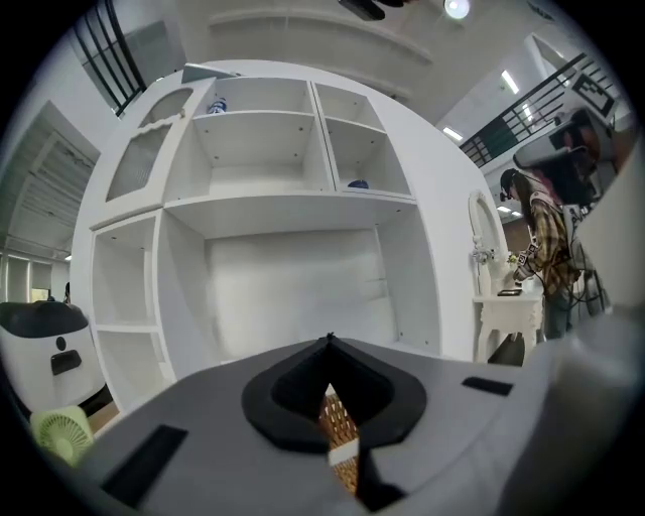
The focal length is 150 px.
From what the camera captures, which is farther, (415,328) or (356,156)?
(356,156)

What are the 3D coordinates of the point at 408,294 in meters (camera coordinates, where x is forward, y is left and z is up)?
(0.514, -0.312, -0.134)

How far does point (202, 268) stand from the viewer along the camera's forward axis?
1.328 ft

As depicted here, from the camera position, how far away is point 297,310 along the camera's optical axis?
53.5 cm

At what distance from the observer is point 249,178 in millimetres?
532

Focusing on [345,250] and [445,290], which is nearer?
[345,250]

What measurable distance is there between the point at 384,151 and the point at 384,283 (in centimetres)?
54.7

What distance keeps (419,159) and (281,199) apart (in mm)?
1074

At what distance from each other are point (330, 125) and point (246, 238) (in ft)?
1.653

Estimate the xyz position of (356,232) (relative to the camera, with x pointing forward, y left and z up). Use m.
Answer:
(0.646, -0.138, 0.115)

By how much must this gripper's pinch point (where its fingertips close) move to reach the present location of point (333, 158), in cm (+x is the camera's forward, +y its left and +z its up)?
(25.6, -1.5, 32.3)

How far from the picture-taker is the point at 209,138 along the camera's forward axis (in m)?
0.359

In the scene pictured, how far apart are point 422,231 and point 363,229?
269 millimetres

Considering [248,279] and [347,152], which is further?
[347,152]

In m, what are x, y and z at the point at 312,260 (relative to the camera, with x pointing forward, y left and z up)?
(0.581, 0.044, -0.007)

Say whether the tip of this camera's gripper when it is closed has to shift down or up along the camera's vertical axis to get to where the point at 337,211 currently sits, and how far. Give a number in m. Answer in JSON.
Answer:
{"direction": "up", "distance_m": 0.193}

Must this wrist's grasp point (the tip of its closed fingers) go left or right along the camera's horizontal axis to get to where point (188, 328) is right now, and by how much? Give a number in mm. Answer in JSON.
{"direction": "left", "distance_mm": 341}

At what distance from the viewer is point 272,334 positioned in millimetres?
499

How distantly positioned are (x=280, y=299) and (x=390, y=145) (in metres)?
0.704

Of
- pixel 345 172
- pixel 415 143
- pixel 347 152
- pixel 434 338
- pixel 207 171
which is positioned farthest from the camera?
pixel 415 143

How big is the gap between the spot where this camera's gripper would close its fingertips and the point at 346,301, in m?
0.494

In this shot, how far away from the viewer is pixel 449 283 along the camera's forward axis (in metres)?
0.732

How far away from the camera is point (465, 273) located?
794mm

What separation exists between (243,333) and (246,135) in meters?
0.691

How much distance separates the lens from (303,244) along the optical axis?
582 mm

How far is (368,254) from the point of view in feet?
2.110

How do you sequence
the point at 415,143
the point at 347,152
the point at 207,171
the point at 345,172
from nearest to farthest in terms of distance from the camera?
the point at 207,171 → the point at 347,152 → the point at 345,172 → the point at 415,143
